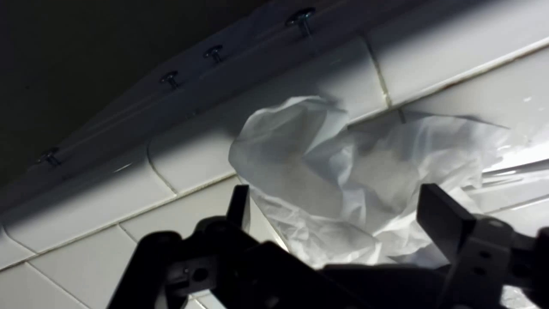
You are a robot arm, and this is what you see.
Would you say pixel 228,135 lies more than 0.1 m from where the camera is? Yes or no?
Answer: Yes.
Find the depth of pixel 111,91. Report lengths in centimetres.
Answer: 115.8 cm.
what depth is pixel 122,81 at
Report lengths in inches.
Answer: 44.7 in.
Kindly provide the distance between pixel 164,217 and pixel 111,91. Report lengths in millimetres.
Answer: 1093 mm.
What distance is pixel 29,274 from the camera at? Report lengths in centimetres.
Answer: 29.3 cm.
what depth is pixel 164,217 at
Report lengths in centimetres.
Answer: 24.1 cm.
